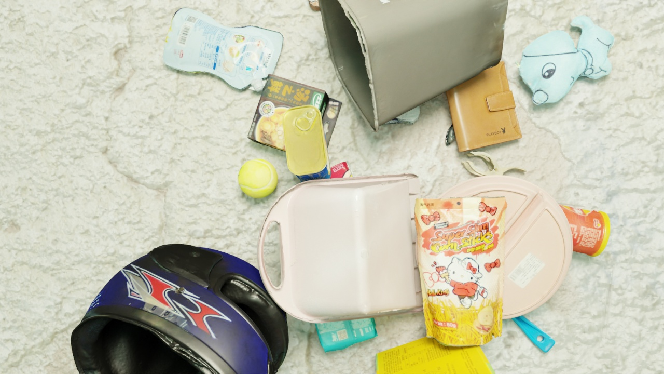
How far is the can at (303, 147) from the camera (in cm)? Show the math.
Edges: (300, 106), (310, 180)
Physical span ≈ 11.1 cm
Span in the image = sqrt((310 - 300)^2 + (180 - 106)^2) = 75 px
Focal length ≈ 480 px
Distance = focal length * physical span / span in the image = 480 * 11.1 / 75 = 71.0 cm
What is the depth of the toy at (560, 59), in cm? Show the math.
Edges: (524, 82), (612, 35)
Physical span ≈ 15.9 cm
Span in the image = sqrt((612 - 524)^2 + (82 - 35)^2) = 100 px
Distance = focal length * physical span / span in the image = 480 * 15.9 / 100 = 76.3 cm
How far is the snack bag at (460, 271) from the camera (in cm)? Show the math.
Edges: (460, 197), (460, 346)
Physical span ≈ 21.3 cm
Span in the image = 346 - 197 = 149 px
Distance = focal length * physical span / span in the image = 480 * 21.3 / 149 = 68.6 cm
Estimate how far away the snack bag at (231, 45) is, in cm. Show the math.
Edges: (166, 35), (276, 64)
Physical span ≈ 19.4 cm
Span in the image = sqrt((276 - 166)^2 + (64 - 35)^2) = 114 px
Distance = focal length * physical span / span in the image = 480 * 19.4 / 114 = 81.7 cm
